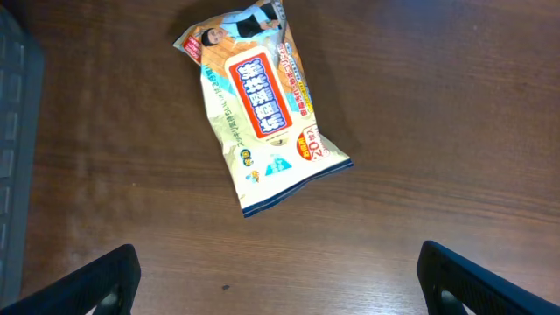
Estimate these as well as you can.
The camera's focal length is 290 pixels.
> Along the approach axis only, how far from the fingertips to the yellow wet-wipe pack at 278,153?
218 mm ahead.
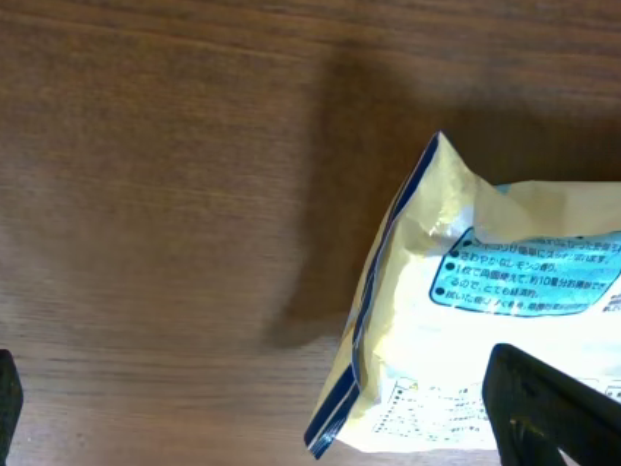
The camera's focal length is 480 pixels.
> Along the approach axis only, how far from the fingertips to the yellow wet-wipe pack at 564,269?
57 mm ahead.
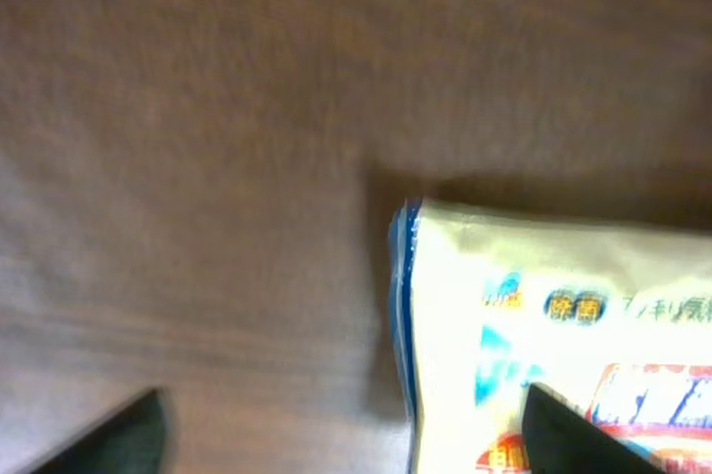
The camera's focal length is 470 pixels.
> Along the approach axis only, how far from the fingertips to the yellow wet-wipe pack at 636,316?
64 mm ahead.
